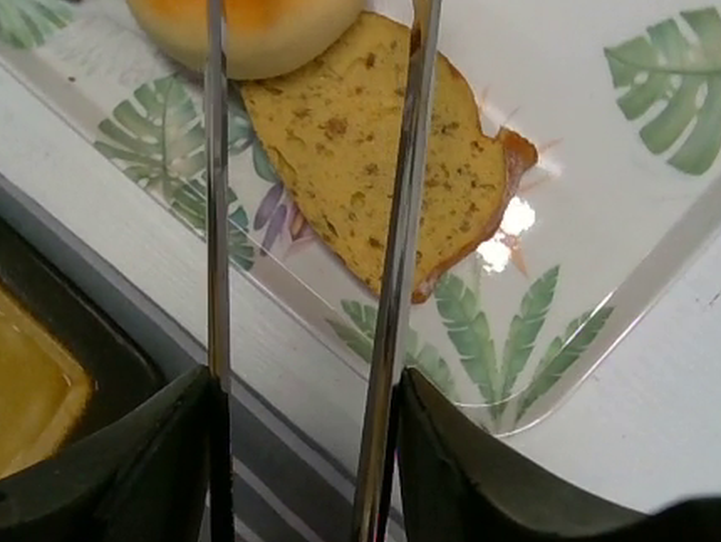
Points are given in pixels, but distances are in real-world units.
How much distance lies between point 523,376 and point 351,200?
0.349ft

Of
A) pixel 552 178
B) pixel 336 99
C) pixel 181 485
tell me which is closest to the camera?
pixel 181 485

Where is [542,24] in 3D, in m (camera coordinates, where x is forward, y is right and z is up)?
(0.281, 0.075, 0.102)

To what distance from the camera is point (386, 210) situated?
0.853ft

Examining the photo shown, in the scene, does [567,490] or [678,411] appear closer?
[567,490]

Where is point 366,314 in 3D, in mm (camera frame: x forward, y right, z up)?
(286, 2, -19)

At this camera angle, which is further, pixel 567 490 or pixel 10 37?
pixel 10 37

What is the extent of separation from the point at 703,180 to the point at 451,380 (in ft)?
0.438

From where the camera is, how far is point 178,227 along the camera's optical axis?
29.4 cm

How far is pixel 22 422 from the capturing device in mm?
287

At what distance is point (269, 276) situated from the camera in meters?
0.288

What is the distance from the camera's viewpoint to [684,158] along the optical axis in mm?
280

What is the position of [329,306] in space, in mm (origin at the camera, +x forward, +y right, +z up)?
(287, -14, -16)

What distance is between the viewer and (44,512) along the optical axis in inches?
2.57

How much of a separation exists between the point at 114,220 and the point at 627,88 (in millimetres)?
229

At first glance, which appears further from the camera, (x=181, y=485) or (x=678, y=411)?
(x=678, y=411)

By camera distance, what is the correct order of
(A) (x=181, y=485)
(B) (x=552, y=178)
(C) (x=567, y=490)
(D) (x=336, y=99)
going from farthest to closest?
(B) (x=552, y=178), (D) (x=336, y=99), (A) (x=181, y=485), (C) (x=567, y=490)

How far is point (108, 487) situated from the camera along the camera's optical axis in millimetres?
79

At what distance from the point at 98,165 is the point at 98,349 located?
0.279 ft

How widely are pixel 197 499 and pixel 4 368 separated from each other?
0.210 m

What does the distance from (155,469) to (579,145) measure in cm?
23.8

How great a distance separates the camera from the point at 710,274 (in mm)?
283

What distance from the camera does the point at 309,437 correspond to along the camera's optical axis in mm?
287
